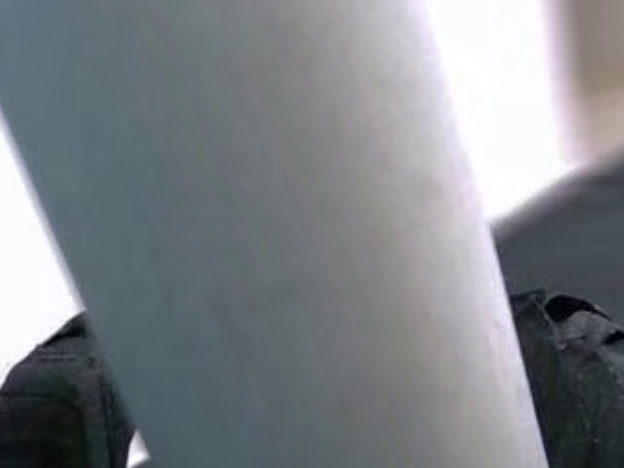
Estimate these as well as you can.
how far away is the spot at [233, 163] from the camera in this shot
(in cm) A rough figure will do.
5 cm.
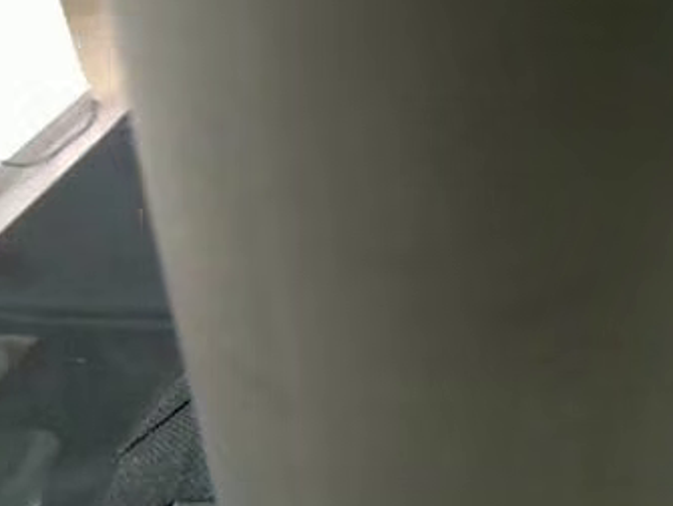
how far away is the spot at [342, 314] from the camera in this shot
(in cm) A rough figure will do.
5 cm.
